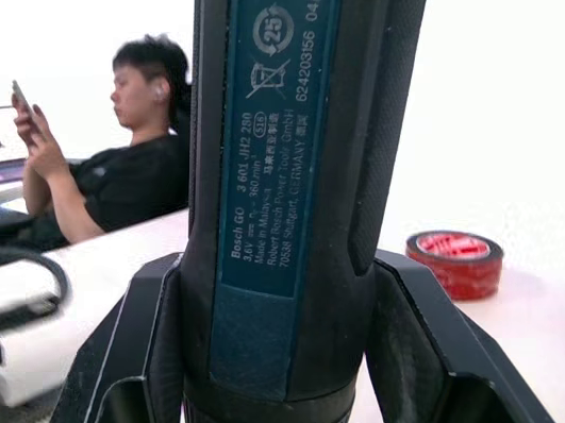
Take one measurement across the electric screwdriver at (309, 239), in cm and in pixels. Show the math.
True size ≈ 3.1 cm
Opposite edges: (189, 232), (376, 243)
Apparent size = √((376 - 189)² + (243 - 232)²) = 187 px
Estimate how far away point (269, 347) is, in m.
0.072
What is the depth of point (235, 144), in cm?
6.3
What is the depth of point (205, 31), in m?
0.061
